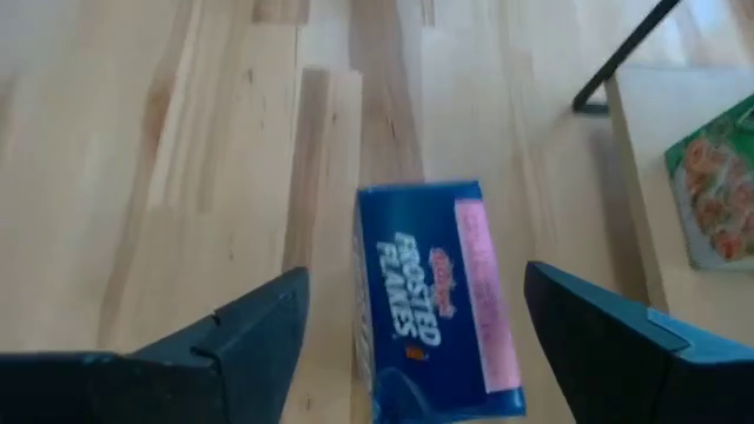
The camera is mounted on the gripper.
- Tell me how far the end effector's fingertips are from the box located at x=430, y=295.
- It measures 6 millimetres.
